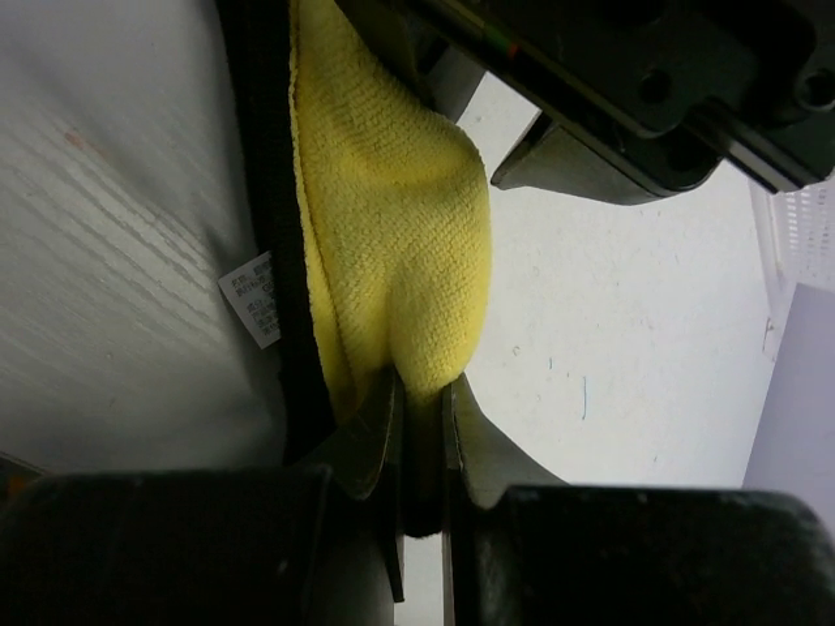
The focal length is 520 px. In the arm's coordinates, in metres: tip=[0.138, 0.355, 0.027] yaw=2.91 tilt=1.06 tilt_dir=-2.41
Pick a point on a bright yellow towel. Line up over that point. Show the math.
Bright yellow towel: at (393, 183)
Going straight down, the gripper lands at: (378, 373)
Error right in the picture ≈ -0.020 m, ignoring height (the point only appears right of the landing spot because of the viewpoint)
Error up in the picture ≈ 0.053 m
Picture right, in the arm's axes = (cos(yaw), sin(yaw)) = (cos(2.91), sin(2.91)) = (-0.973, 0.230)
Picture up, in the arm's axes = (-sin(yaw), cos(yaw)) = (-0.230, -0.973)
Move = error right · picture right + error up · picture up = -0.020 · (-0.973, 0.230) + 0.053 · (-0.230, -0.973) = (0.007, -0.056) m
Goal = tip + move = (0.138, 0.355) + (0.007, -0.056) = (0.145, 0.299) m
Length of the move = √(0.007² + (-0.056)²) = 0.056 m
Lined up before moving (within 0.02 m)? 0.056 ≥ 0.02, so no
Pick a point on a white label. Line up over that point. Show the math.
White label: at (248, 286)
Going straight down, the gripper lands at: (378, 373)
Error right in the picture ≈ -0.044 m
Error up in the picture ≈ 0.029 m
Picture right, in the arm's axes = (cos(yaw), sin(yaw)) = (cos(2.91), sin(2.91)) = (-0.973, 0.230)
Picture up, in the arm's axes = (-sin(yaw), cos(yaw)) = (-0.230, -0.973)
Move = error right · picture right + error up · picture up = -0.044 · (-0.973, 0.230) + 0.029 · (-0.230, -0.973) = (0.036, -0.038) m
Goal = tip + move = (0.138, 0.355) + (0.036, -0.038) = (0.174, 0.317) m
Length of the move = √(0.036² + (-0.038)²) = 0.052 m
Lined up before moving (within 0.02 m)? 0.052 ≥ 0.02, so no
